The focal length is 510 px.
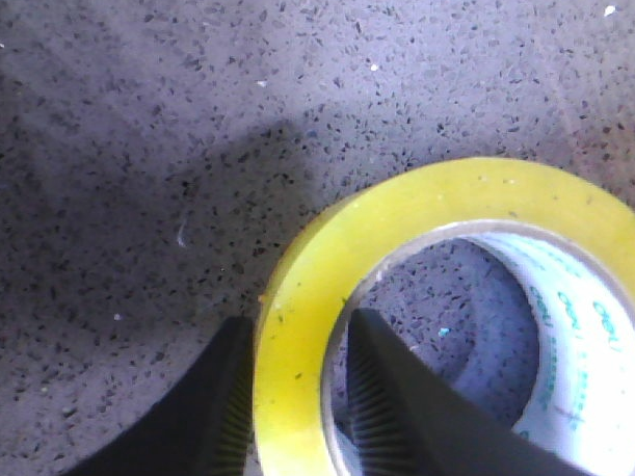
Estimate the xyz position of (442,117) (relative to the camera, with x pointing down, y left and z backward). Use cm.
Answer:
(-4.2, -4.4, -17.7)

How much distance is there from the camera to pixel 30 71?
160mm

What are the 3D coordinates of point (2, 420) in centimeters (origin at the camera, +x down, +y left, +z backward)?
(5.6, 9.7, -16.0)

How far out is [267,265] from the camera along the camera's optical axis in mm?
169

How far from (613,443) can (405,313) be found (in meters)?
0.07

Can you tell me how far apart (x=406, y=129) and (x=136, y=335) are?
0.11 meters

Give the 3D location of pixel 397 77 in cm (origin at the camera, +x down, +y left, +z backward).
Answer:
(-5.5, -2.7, -17.3)

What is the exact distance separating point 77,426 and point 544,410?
5.73 inches

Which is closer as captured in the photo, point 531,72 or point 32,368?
point 32,368

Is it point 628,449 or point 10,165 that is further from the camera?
point 10,165

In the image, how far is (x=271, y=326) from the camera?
0.12 meters

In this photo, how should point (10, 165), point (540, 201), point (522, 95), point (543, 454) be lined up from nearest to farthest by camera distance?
point (543, 454)
point (540, 201)
point (10, 165)
point (522, 95)

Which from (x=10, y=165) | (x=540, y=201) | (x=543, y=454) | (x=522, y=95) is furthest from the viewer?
(x=522, y=95)

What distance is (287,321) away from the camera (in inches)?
4.67

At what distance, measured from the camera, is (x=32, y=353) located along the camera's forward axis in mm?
161

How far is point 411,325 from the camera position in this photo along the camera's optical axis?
0.575ft

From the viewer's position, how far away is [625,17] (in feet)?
0.61

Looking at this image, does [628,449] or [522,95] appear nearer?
[628,449]

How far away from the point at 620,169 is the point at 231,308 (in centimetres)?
14.5

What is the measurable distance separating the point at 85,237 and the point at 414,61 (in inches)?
4.86

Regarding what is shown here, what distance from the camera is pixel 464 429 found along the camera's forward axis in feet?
0.23

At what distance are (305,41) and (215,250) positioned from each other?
0.251 feet

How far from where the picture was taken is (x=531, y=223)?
0.405 ft
